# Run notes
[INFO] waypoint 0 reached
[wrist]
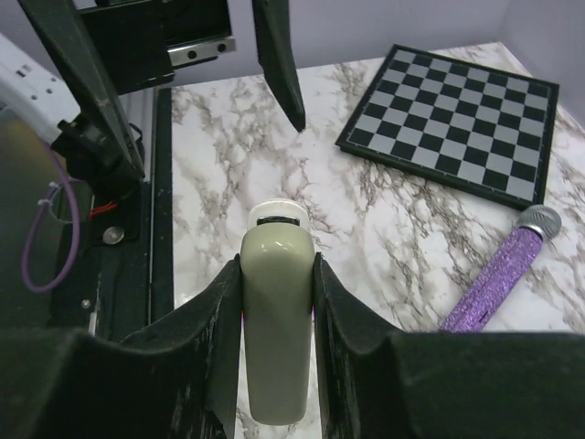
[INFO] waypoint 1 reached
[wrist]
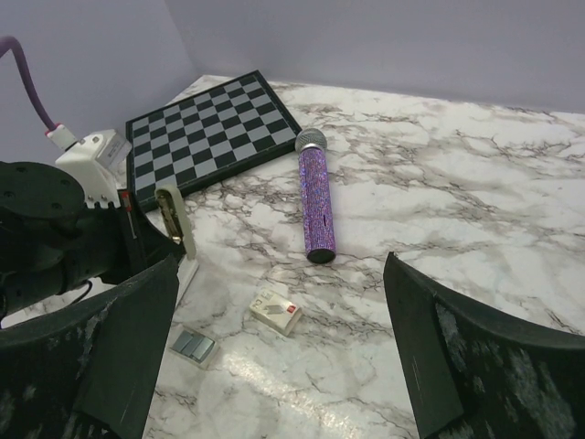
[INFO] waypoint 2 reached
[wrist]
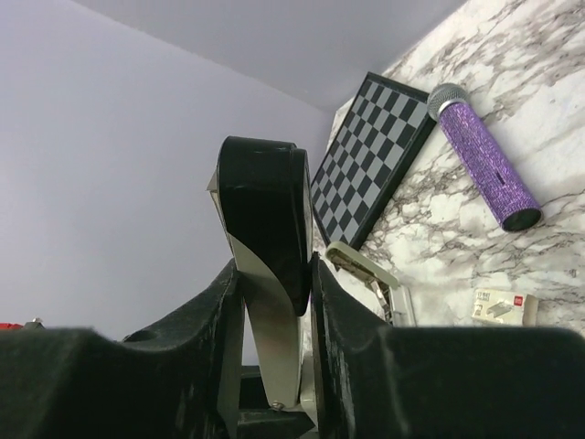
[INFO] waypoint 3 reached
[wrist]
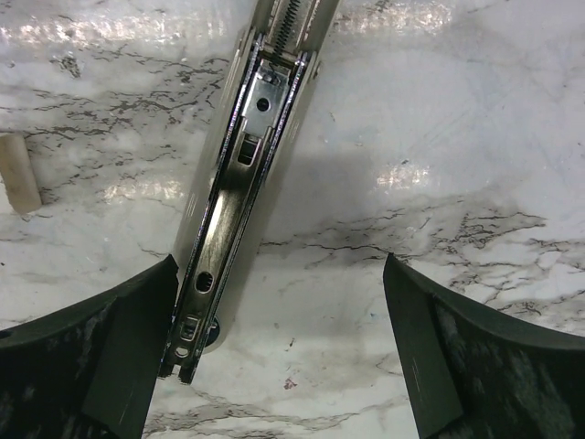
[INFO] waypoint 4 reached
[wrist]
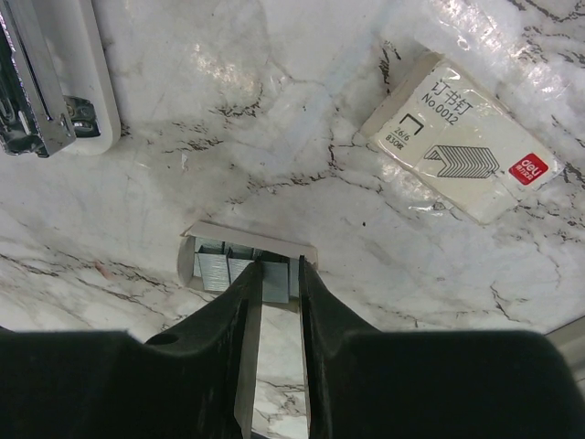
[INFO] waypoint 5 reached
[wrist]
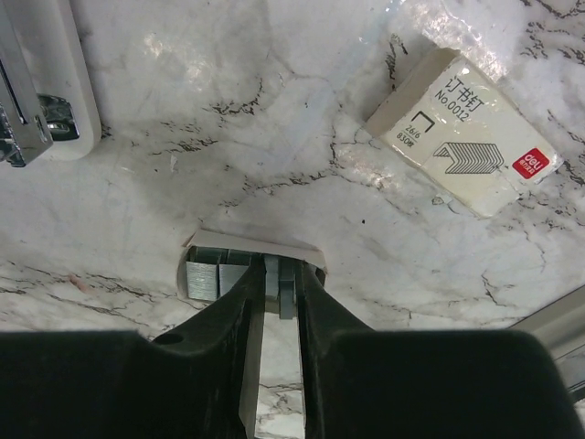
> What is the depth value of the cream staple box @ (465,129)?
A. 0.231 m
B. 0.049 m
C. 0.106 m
C.
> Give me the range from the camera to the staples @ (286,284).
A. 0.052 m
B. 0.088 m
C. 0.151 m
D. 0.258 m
C.
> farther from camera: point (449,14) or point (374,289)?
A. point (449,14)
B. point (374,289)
B.
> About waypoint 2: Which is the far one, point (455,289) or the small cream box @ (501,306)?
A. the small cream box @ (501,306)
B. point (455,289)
B.
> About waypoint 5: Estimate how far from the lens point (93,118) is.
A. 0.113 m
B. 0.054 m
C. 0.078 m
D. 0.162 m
A.
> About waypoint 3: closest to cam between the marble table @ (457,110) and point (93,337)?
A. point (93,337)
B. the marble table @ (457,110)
A.
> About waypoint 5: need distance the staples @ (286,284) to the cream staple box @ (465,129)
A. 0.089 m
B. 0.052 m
A.
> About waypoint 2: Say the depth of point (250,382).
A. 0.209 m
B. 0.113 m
A.
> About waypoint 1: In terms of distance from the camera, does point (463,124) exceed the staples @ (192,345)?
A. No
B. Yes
B.
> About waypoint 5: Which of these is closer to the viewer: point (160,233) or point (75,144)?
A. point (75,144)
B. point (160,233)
A.
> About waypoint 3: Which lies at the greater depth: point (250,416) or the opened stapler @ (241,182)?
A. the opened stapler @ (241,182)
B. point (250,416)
B.
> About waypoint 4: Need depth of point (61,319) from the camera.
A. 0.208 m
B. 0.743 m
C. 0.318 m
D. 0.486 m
A.
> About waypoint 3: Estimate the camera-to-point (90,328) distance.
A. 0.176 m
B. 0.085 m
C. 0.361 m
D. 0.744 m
B.
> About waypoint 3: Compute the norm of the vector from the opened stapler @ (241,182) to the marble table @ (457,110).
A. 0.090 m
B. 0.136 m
A.
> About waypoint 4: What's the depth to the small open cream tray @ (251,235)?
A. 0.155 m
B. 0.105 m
A.
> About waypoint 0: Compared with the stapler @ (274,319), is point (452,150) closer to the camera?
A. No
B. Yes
A.
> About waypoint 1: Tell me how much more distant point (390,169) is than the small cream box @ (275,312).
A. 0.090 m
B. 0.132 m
B.
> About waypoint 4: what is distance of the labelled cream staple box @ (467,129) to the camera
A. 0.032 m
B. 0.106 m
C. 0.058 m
B.
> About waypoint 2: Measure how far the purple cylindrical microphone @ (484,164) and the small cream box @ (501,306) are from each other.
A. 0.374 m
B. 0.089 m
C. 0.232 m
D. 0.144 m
D.
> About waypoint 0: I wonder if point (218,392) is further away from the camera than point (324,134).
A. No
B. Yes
A.
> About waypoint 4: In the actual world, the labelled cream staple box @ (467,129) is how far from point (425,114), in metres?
0.014 m.
